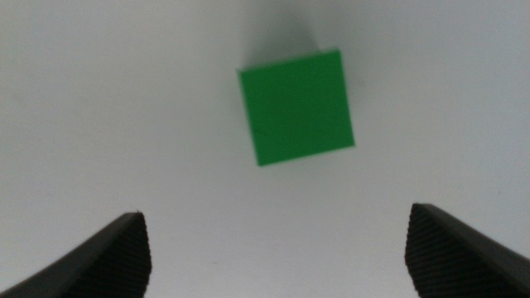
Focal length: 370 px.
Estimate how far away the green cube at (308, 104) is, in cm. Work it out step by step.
Real size ≈ 4.6 cm
Edge pixels: (248, 118), (346, 97)
Size in pixels = sqrt((346 - 248)^2 + (118 - 97)^2) = 100 px
Depth = focal length * real size / size in pixels = 370 * 4.6 / 100 = 17.0 cm
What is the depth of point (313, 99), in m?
0.17
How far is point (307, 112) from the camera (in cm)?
17.4
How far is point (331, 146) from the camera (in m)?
0.18
